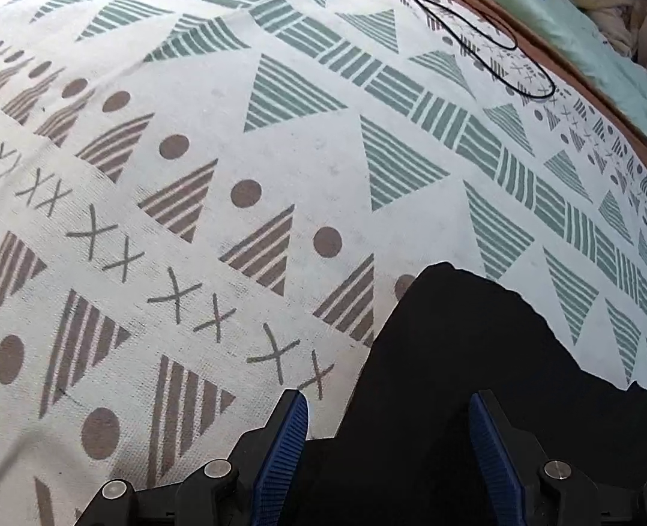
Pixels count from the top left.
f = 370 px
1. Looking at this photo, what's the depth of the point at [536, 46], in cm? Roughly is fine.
50 cm.
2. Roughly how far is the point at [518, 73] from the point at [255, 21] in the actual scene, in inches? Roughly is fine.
I'd say 13 in.
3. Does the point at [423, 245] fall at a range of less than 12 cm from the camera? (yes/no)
no
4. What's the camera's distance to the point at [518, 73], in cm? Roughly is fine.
It's roughly 37 cm from the lens.
